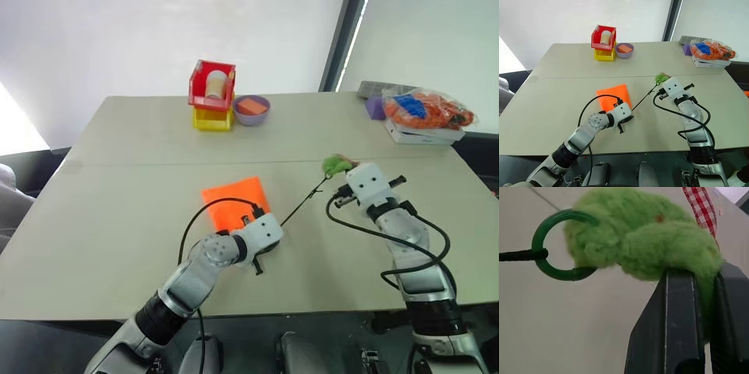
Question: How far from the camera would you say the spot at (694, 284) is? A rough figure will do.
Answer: 0.07 meters

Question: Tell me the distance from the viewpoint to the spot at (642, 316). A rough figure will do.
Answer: 0.07 meters

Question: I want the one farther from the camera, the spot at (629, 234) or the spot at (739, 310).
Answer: the spot at (629, 234)

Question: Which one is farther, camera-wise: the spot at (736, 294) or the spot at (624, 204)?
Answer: the spot at (624, 204)

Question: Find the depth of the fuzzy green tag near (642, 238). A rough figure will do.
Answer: 0.09 meters

